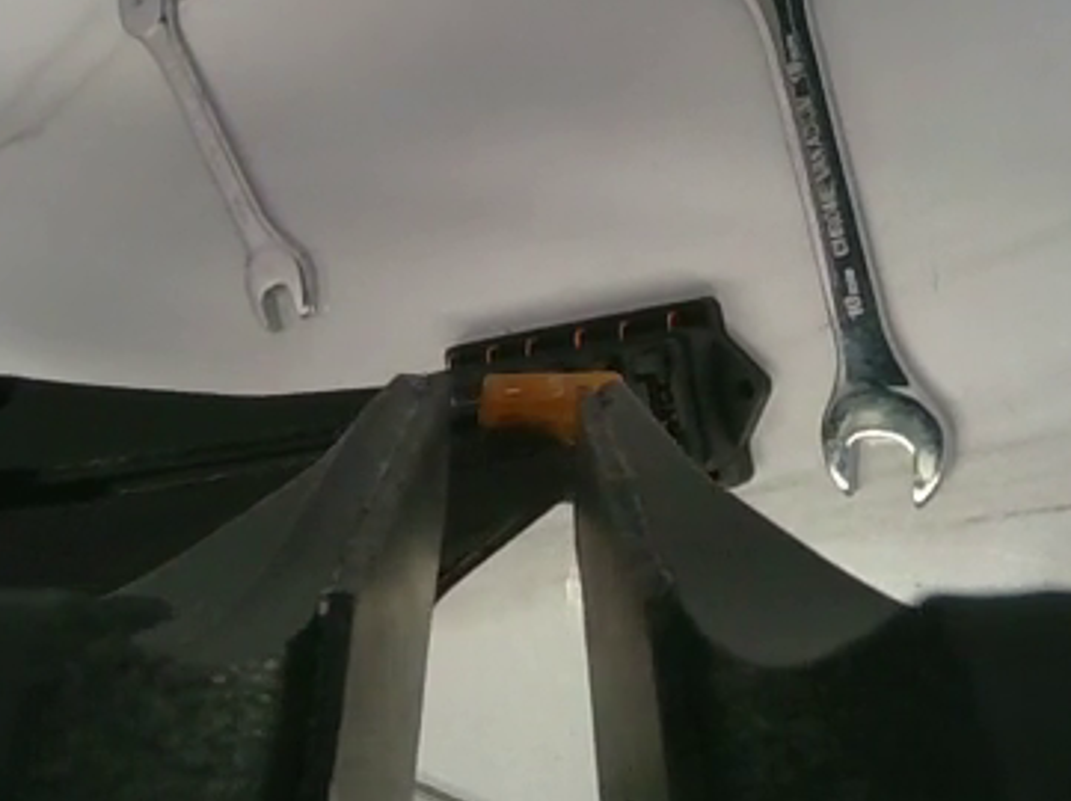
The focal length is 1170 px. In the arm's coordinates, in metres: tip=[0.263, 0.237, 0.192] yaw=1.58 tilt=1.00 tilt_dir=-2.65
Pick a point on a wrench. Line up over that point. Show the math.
Wrench: at (873, 404)
Where the gripper would land: (513, 398)
Gap right in the image ≈ -0.010 m (as if seen from straight overhead; perspective puts the point's pixel right of the landing spot)
Gap up in the image ≈ -0.024 m
Image right, in the arm's axes = (cos(yaw), sin(yaw)) = (cos(1.58), sin(1.58)) = (-0.009, 1.000)
Image up, in the arm's axes = (-sin(yaw), cos(yaw)) = (-1.000, -0.009)
Move = gap right × image right + gap up × image up = -0.010 × (-0.009, 1.000) + (-0.024) × (-1.000, -0.009) = (0.024, -0.010) m
New position = tip + move = (0.263, 0.237) + (0.024, -0.010) = (0.287, 0.227) m
Distance to move = √(0.024² + (-0.010)²) = 0.026 m
Lined up to begin with (within 0.02 m)? 0.026 ≥ 0.02, so no
